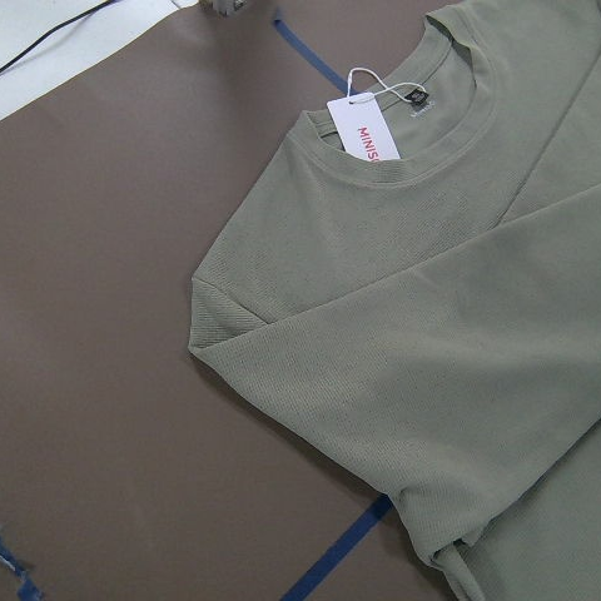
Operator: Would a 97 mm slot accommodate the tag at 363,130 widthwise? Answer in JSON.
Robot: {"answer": true}
